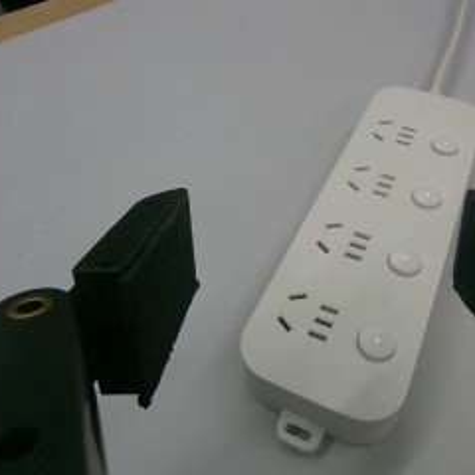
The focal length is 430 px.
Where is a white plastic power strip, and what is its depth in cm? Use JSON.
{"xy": [333, 331], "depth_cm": 17.4}
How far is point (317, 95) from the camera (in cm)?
32.5
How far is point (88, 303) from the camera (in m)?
0.07
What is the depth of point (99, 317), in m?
0.07
